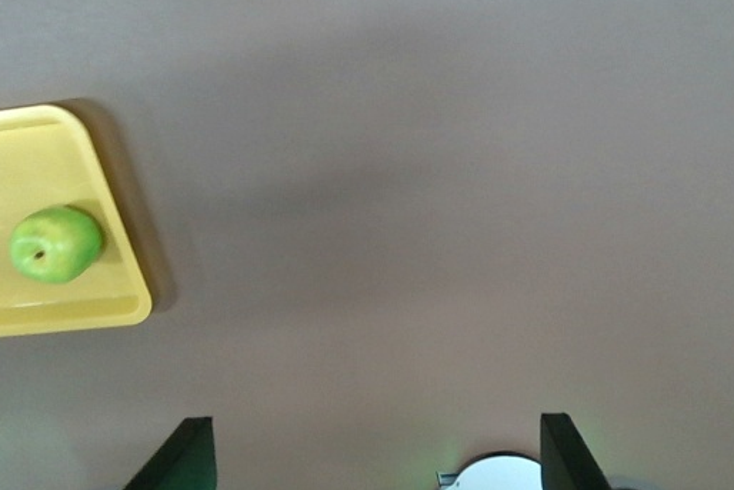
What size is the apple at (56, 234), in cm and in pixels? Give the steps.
Real span: about 8.2 cm
Opposite edges: (56, 206), (56, 283)
Span in the image = 283 - 206 = 77 px
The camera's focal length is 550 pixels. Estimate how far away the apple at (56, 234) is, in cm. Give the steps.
Distance = focal length * real span / span in the image = 550 * 8.2 / 77 = 58.6 cm
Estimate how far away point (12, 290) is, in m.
0.674
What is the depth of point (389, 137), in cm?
56.4
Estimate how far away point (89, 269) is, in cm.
65.2
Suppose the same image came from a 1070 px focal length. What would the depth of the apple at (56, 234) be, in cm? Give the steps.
Distance = focal length * real span / span in the image = 1070 * 8.2 / 77 = 113.9 cm
